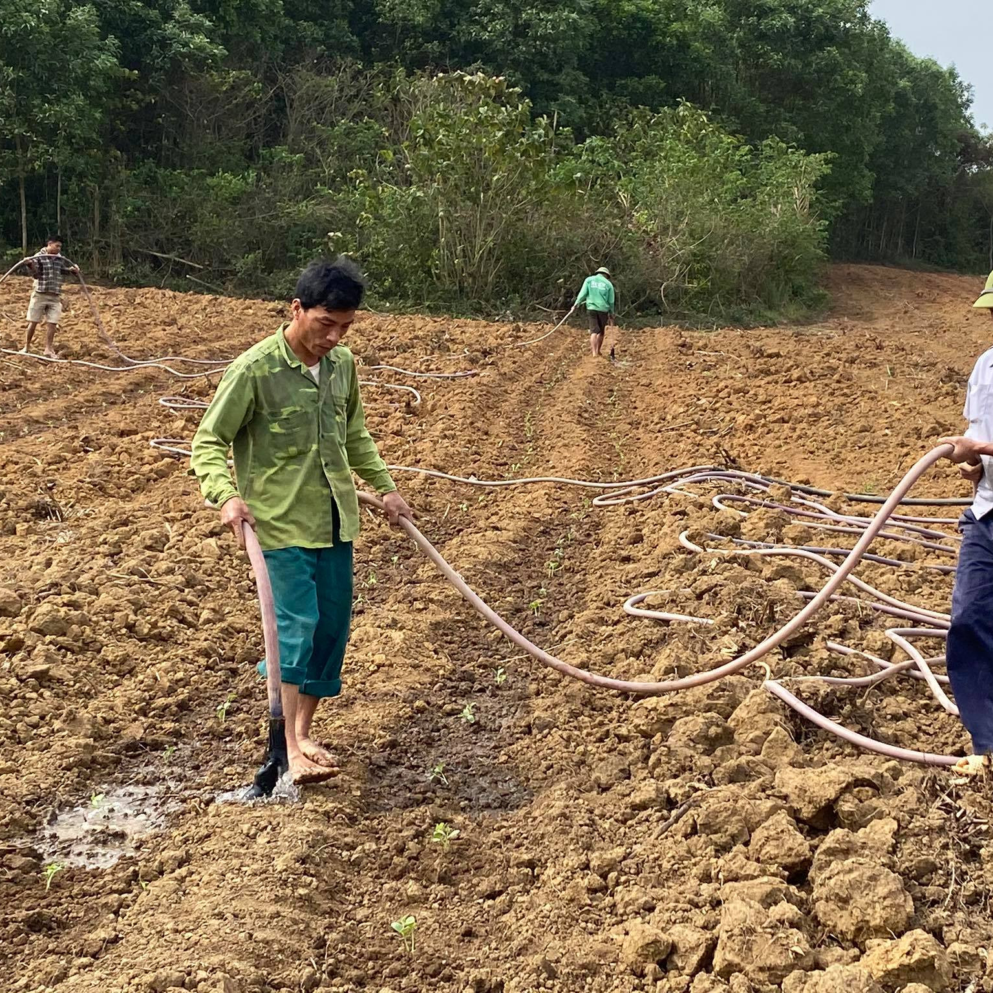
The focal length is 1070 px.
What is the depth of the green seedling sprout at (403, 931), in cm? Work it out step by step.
Edges: (407, 915), (407, 952)
Physical span ≈ 10.5 cm
Apparent span = 952 - 915 = 37 px
Distance from the camera = focal length * physical span / apparent span = 1070 * 10.5 / 37 = 303.6 cm
